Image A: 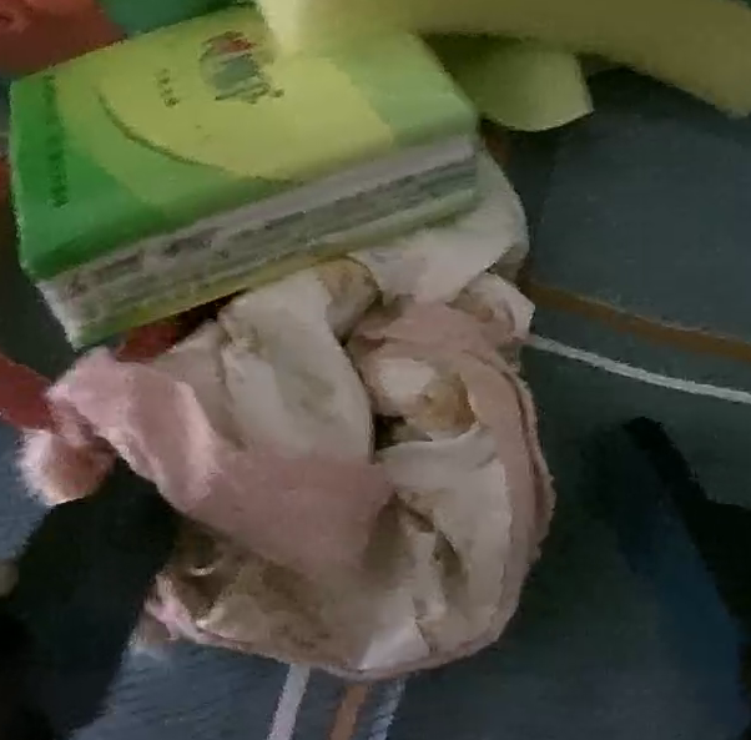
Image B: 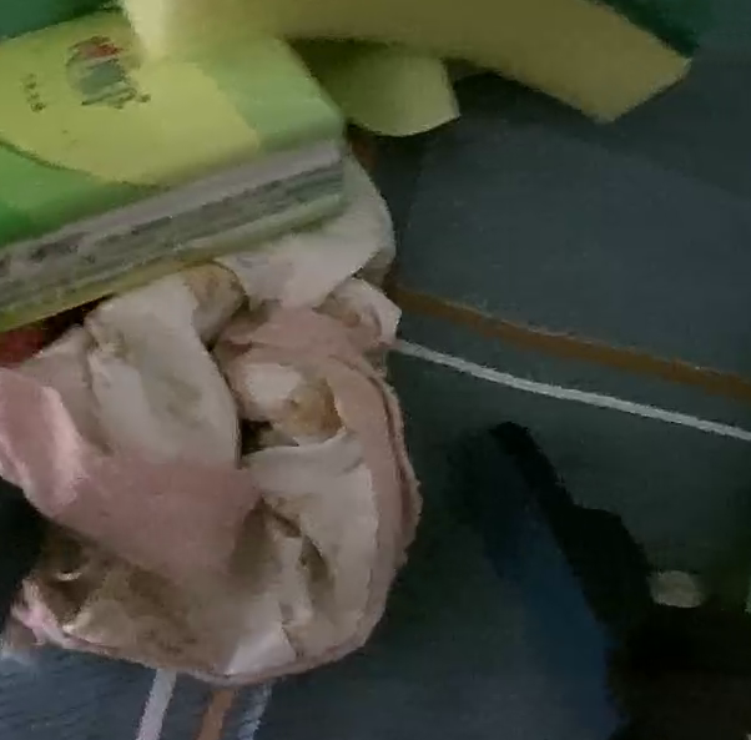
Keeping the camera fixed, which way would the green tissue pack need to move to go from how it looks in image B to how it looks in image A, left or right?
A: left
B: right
B
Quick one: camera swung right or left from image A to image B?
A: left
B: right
B
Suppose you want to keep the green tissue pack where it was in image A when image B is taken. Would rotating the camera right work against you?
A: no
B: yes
B
